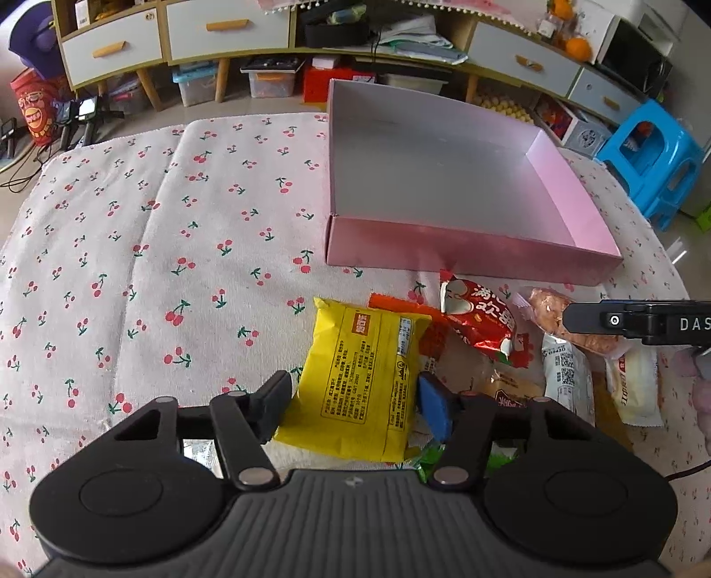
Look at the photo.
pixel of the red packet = <482, 325>
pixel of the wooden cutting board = Wooden cutting board not found.
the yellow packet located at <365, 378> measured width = 0.048m.
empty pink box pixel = <467, 249>
